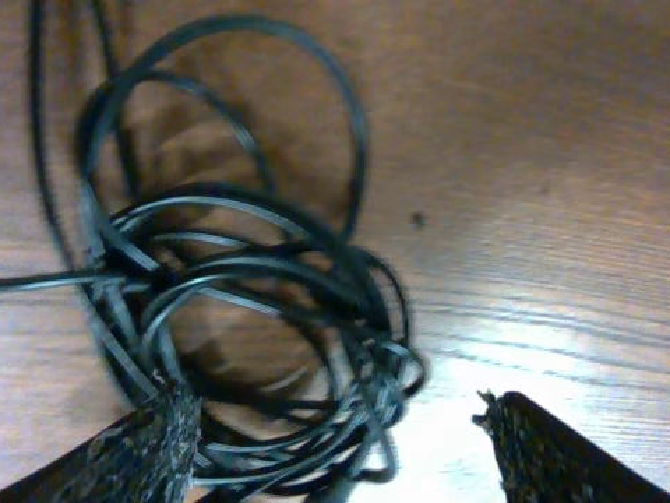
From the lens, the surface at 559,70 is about 6.0 in away.
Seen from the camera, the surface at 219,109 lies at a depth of 5.4 in.
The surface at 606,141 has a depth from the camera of 6.4 in.
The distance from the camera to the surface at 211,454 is 5.8 in.
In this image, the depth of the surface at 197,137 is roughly 5.5 in.
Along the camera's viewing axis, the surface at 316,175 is 5.8 in out.
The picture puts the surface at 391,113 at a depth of 5.8 in.
